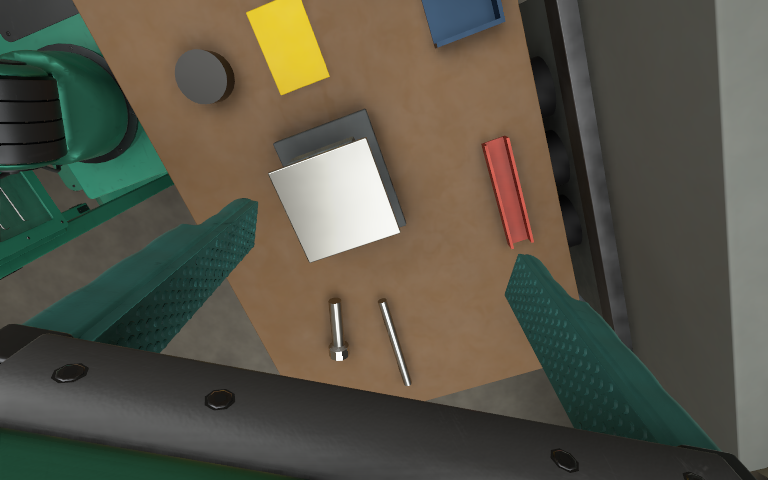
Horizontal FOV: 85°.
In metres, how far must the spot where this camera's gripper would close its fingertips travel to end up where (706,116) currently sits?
0.347

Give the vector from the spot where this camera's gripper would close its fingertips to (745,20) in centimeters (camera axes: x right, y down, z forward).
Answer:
(28.1, -17.6, 11.7)

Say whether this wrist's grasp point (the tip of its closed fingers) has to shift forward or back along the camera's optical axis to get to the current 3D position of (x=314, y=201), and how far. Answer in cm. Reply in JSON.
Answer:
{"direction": "forward", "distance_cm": 31.8}

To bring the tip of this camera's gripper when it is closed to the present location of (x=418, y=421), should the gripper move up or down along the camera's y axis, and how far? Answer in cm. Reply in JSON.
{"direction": "down", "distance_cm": 2.7}

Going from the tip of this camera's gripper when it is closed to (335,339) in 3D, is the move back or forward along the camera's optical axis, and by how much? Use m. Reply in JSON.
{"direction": "forward", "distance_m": 0.509}

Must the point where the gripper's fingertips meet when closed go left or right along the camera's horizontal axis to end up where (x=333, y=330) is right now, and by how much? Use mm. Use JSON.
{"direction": "left", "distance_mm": 87}

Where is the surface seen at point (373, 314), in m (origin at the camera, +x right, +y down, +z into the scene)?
(-0.018, 0.129, 0.724)

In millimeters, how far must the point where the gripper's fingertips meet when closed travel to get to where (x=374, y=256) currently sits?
475

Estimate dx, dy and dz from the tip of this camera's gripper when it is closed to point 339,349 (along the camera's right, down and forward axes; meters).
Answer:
(-0.077, 0.183, 0.508)

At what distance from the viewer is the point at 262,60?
572mm

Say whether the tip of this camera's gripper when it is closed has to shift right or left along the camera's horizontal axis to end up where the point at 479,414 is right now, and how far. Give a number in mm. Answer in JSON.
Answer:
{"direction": "right", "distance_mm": 17}

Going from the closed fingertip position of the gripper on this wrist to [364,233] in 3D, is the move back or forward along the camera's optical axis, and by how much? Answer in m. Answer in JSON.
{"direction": "forward", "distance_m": 0.334}

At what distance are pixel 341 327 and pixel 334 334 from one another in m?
0.017

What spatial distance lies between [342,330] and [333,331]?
0.61 inches

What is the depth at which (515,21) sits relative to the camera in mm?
557

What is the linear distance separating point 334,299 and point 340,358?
10.4 cm

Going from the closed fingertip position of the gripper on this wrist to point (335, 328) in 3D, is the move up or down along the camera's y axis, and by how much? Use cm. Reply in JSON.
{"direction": "down", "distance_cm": 14.5}

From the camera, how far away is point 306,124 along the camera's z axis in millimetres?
604

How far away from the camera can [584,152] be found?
0.592 metres

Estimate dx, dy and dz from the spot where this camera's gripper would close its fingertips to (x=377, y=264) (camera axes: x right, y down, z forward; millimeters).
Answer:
(-11, 36, 480)
